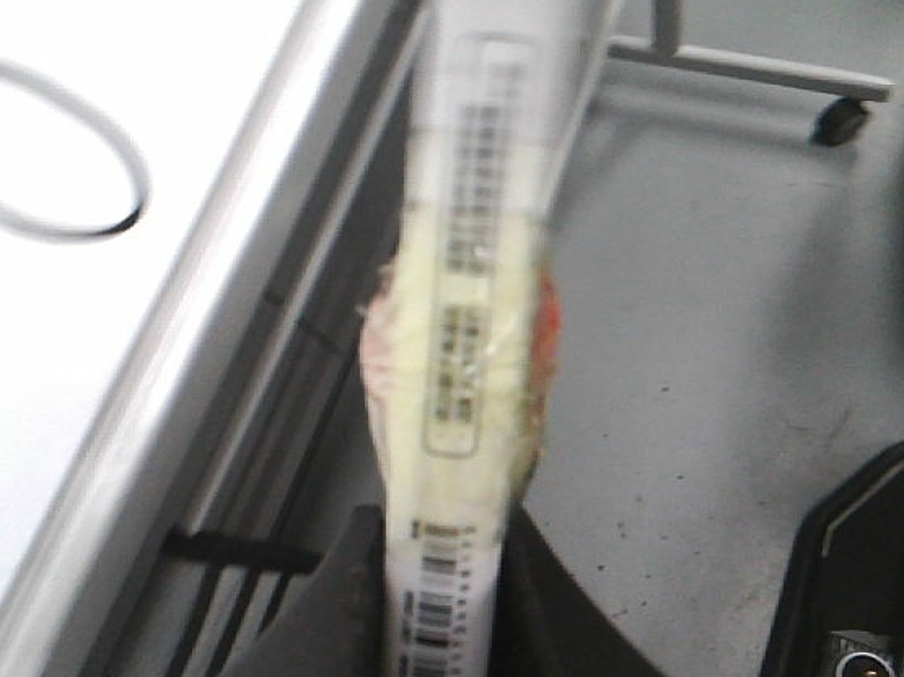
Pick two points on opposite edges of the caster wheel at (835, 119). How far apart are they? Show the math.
True span: about 5.6 cm
Edges: (825, 109), (854, 139)
Span in the image = sqrt((854 - 825)^2 + (139 - 109)^2) = 42 px
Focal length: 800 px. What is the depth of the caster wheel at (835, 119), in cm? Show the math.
Depth = focal length * true span / span in the image = 800 * 5.6 / 42 = 106.7 cm
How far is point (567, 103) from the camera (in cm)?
8.5
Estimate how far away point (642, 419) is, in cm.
102.6
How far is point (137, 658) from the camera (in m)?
0.34
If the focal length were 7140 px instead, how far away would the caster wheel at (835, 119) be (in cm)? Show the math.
Depth = focal length * true span / span in the image = 7140 * 5.6 / 42 = 952.0 cm
